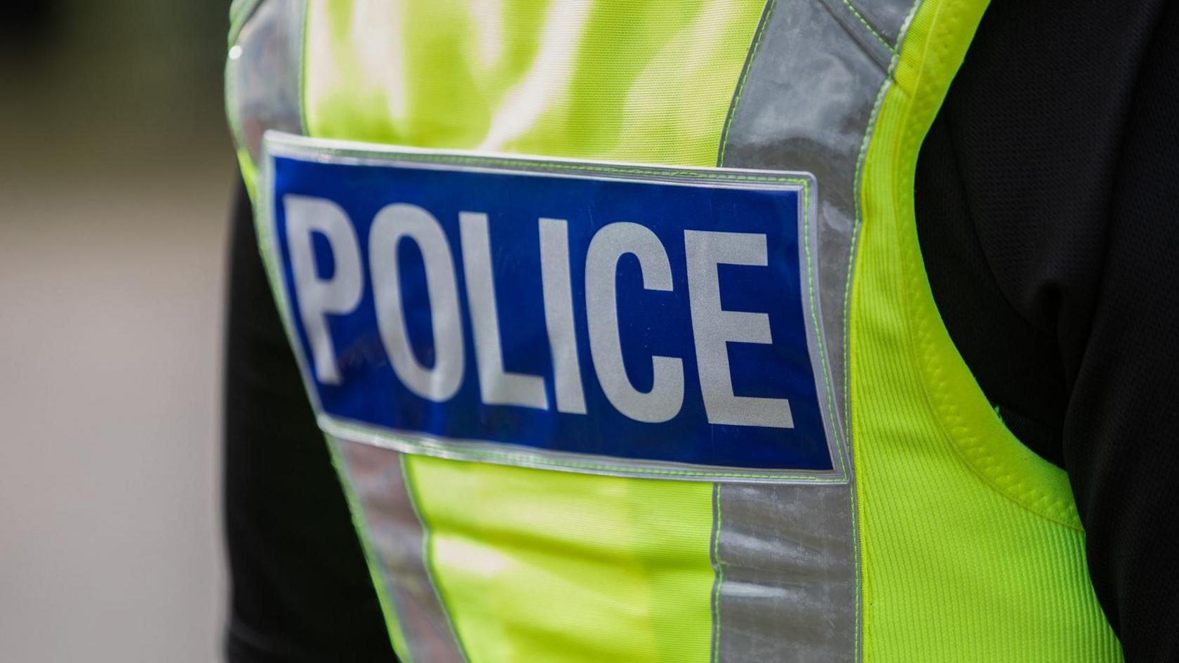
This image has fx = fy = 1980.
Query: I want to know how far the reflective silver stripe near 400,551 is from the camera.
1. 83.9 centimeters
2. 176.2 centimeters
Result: 1
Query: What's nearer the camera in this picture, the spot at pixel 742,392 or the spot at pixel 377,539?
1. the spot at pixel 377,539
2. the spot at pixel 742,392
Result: 2
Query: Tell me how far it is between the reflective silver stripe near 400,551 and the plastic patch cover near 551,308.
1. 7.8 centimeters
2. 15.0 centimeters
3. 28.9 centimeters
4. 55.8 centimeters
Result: 2
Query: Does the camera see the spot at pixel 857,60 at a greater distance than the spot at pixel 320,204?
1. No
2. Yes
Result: 1
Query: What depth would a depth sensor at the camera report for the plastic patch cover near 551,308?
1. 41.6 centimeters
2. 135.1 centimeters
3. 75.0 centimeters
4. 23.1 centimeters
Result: 3
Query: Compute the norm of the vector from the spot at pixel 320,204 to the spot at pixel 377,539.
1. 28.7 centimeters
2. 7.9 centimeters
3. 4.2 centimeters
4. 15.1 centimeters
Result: 4
